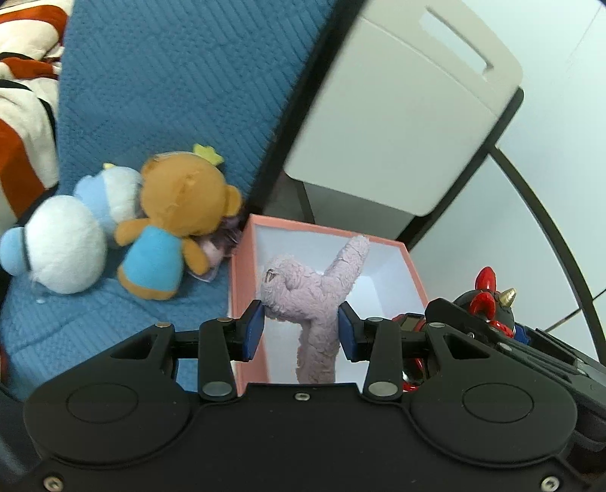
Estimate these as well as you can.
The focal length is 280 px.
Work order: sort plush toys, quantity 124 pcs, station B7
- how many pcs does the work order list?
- 124 pcs
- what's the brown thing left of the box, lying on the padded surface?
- a plush bear
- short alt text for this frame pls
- Gripper holding a soft item above an open box
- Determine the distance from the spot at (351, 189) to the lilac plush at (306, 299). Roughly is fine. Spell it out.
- thirty-three centimetres
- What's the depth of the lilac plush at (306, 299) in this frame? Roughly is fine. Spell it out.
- thirteen centimetres
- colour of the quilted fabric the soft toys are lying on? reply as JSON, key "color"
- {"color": "blue"}
